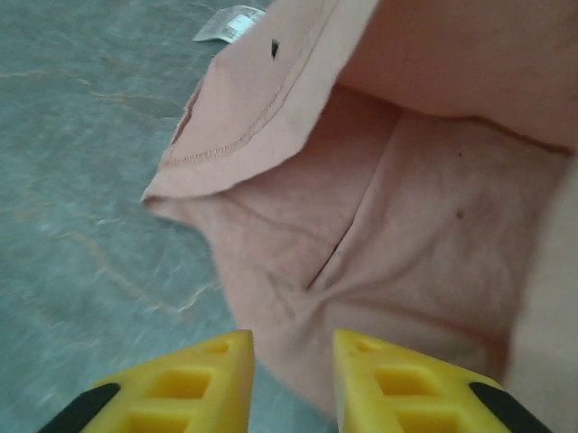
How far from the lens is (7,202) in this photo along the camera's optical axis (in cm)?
23.4

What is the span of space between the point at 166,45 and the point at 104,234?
152 millimetres

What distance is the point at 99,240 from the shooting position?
0.205 metres

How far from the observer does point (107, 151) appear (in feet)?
0.763

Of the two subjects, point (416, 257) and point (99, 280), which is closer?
point (416, 257)

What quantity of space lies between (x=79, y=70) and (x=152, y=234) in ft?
0.558

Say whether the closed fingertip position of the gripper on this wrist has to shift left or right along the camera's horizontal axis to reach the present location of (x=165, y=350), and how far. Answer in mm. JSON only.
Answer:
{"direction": "left", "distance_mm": 62}

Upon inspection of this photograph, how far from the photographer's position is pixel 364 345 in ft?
0.262

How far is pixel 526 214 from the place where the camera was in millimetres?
159

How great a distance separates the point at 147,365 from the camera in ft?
0.233

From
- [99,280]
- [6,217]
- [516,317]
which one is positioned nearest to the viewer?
[516,317]

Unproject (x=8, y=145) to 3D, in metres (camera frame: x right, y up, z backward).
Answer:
(-0.209, 0.050, -0.257)

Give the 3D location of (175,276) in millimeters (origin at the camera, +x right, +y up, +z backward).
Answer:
(-61, -33, -185)

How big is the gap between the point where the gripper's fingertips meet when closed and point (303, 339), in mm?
67

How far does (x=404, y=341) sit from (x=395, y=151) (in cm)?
9.4

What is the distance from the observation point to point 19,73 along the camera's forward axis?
0.291 meters

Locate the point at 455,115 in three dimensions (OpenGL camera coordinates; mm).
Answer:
(82, 50, -177)

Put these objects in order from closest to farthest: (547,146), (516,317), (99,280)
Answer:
1. (516,317)
2. (547,146)
3. (99,280)

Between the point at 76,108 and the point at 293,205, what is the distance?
0.191 meters

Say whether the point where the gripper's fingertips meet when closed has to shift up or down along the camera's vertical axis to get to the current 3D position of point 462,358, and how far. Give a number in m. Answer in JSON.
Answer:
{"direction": "down", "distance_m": 0.023}

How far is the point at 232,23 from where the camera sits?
255 millimetres

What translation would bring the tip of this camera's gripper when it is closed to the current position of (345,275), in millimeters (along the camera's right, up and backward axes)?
(24, 7, -69)

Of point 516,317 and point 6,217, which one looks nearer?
point 516,317

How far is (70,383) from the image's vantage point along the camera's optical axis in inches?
6.82

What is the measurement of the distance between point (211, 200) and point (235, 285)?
0.159ft

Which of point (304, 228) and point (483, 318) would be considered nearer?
point (483, 318)

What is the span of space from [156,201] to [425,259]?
0.487 feet
